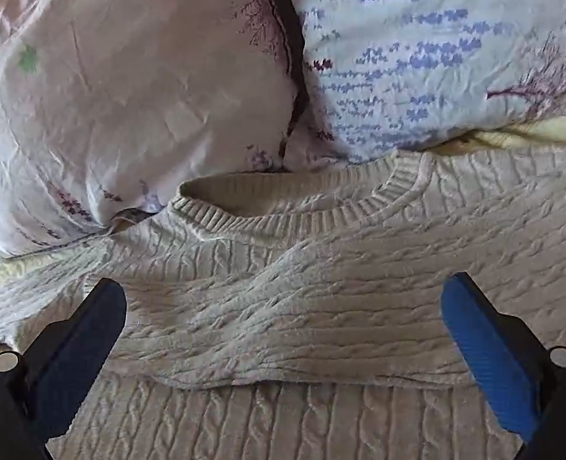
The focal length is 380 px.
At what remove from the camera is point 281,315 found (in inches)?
8.02

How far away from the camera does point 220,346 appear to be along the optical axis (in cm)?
21.7

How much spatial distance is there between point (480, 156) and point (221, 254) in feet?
0.683

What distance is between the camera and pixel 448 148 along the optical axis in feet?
0.967

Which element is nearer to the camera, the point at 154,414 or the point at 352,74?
the point at 154,414

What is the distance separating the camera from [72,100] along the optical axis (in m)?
0.277

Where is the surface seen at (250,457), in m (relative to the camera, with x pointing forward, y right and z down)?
(0.160, -0.015, 0.111)

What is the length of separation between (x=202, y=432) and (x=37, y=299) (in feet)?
0.808

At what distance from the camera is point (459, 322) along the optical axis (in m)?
0.100

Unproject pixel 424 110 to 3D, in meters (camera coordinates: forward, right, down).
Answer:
(0.268, 0.110, -0.090)

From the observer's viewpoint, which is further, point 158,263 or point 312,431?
point 158,263

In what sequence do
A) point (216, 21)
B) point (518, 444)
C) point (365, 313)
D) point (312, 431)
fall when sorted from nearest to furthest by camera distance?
point (518, 444)
point (312, 431)
point (365, 313)
point (216, 21)

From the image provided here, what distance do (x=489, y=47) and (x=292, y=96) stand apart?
0.565ft

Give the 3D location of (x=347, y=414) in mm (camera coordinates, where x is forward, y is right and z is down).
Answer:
(163, 30, 88)

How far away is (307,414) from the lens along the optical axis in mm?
170

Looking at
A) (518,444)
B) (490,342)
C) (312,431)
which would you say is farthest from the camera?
(312,431)

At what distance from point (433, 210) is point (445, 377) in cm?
12.4

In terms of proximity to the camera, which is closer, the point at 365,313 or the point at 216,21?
the point at 365,313

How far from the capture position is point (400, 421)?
0.149 meters

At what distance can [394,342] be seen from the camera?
17.5 centimetres

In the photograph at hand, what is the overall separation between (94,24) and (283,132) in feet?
0.627

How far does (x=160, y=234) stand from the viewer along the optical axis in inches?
13.38

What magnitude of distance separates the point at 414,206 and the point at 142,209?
253mm
